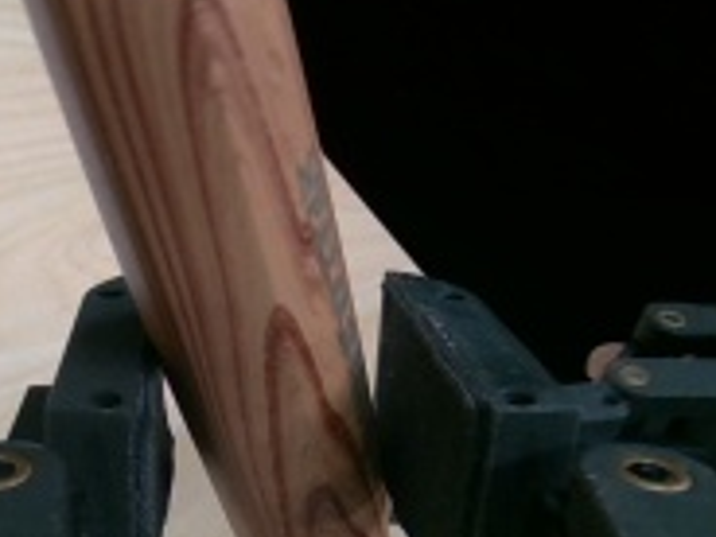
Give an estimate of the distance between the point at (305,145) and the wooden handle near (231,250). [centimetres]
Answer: 1.3 centimetres
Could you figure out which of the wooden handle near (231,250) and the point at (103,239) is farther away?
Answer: The point at (103,239)
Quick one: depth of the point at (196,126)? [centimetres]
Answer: 7.5 centimetres
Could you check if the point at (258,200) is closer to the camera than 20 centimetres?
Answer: Yes
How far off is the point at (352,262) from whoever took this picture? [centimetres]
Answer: 42.5 centimetres
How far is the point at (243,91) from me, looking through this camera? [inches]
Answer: 3.0 inches
